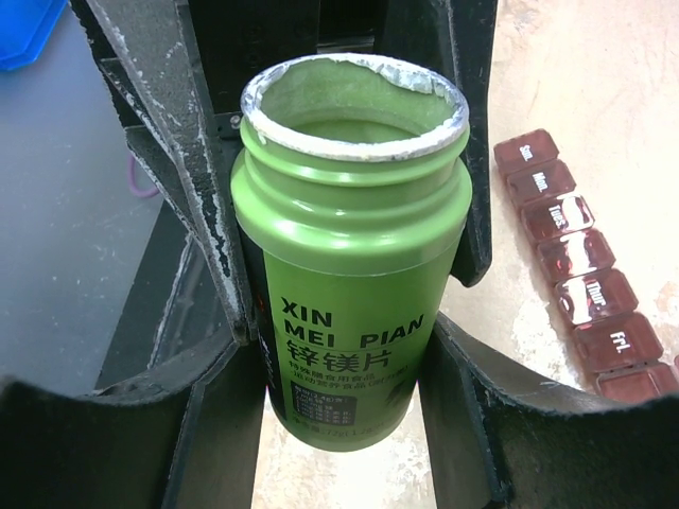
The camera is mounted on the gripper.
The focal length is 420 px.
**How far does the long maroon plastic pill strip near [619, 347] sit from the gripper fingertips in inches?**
7.0 inches

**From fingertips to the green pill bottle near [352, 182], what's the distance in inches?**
3.6 inches

